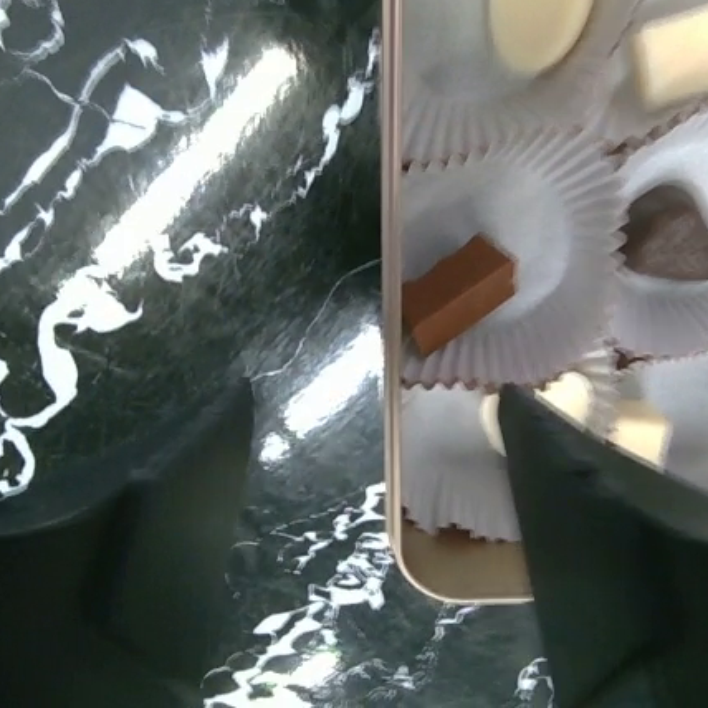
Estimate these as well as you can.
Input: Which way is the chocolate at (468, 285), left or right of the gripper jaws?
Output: right
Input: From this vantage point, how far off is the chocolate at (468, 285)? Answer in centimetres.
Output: about 18.1 centimeters
